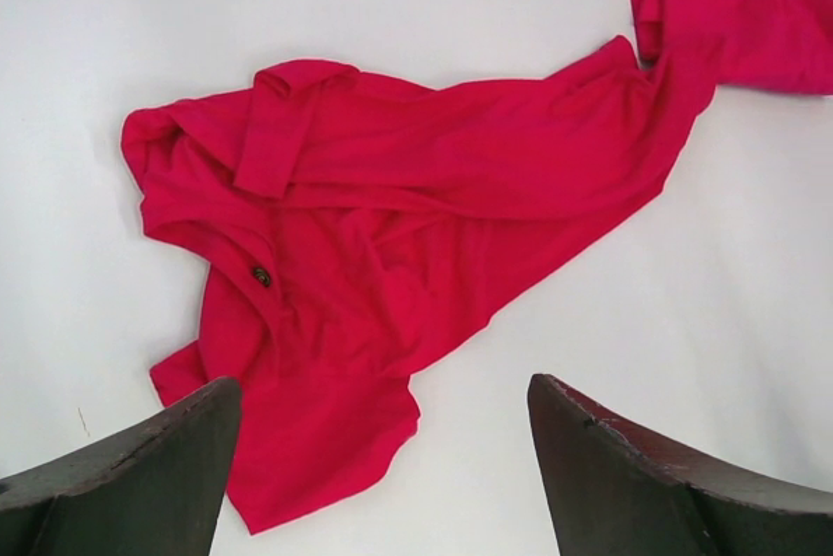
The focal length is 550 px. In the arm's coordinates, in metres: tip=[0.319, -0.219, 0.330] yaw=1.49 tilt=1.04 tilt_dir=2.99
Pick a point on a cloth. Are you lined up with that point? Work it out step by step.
Cloth: at (367, 213)
Spot straight below the gripper: (342, 402)
Gap right in the image ≈ 0.020 m
Gap up in the image ≈ 0.161 m
Image right, in the arm's axes = (cos(yaw), sin(yaw)) = (cos(1.49), sin(1.49)) = (0.081, 0.997)
Image up, in the arm's axes = (-sin(yaw), cos(yaw)) = (-0.997, 0.081)
Move = gap right * image right + gap up * image up = 0.020 * (0.081, 0.997) + 0.161 * (-0.997, 0.081) = (-0.159, 0.033) m
Goal = tip + move = (0.319, -0.219) + (-0.159, 0.033) = (0.160, -0.186) m
Length of the move = sqrt((-0.159)^2 + 0.033^2) = 0.162 m
Lined up (within 0.02 m)? 0.162 >= 0.02, so no
